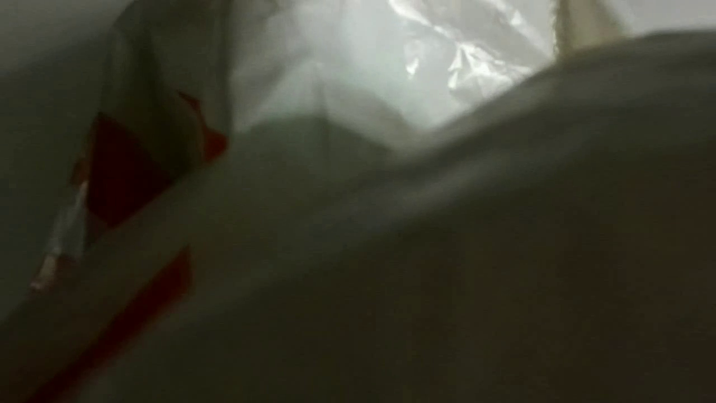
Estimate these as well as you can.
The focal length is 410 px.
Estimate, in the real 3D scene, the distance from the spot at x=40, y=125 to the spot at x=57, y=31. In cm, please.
5.3

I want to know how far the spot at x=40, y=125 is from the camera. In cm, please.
22.3

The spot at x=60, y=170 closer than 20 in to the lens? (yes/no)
yes

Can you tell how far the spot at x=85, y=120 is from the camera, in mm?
221

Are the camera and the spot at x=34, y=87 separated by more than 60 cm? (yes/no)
no

